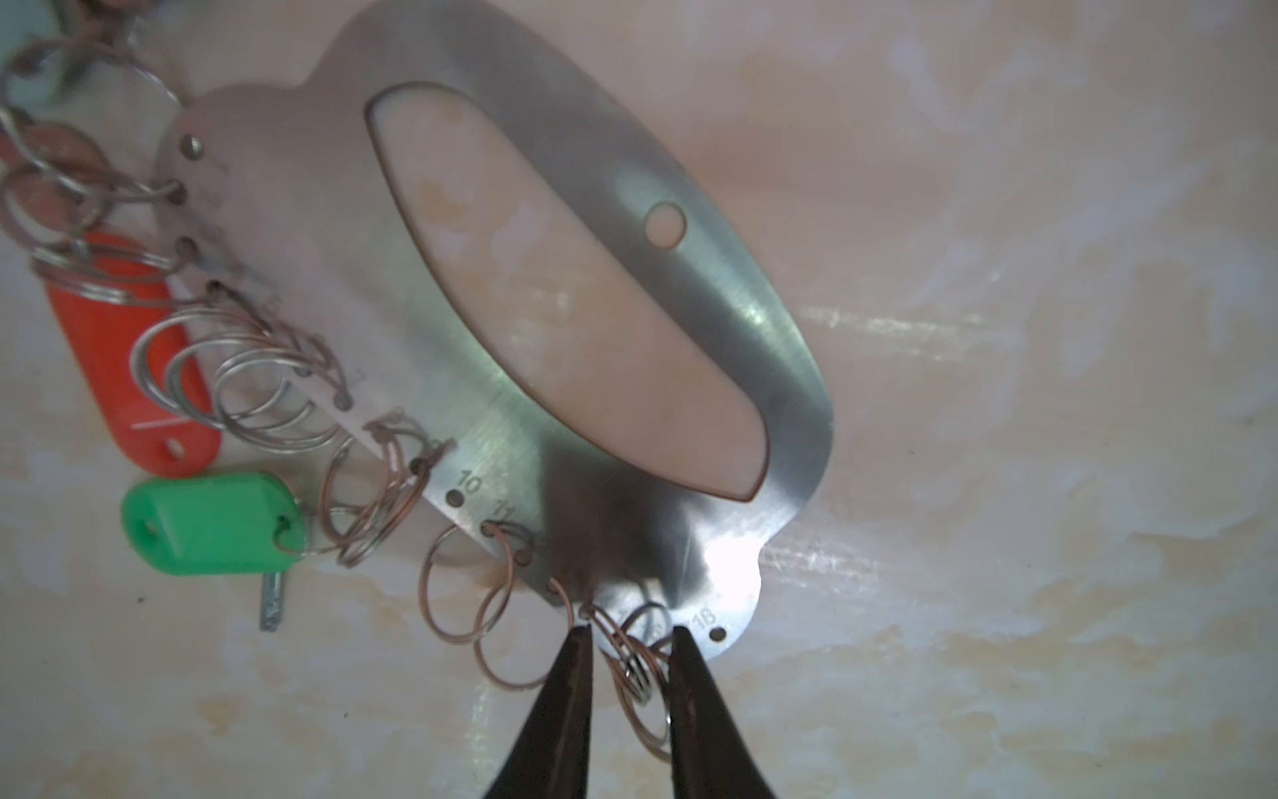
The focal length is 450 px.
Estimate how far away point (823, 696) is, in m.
0.115
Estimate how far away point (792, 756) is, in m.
0.121
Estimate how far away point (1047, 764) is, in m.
0.119
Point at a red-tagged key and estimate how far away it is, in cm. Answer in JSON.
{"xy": [170, 445], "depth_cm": 10.1}
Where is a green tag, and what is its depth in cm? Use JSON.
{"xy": [202, 525], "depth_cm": 10.2}
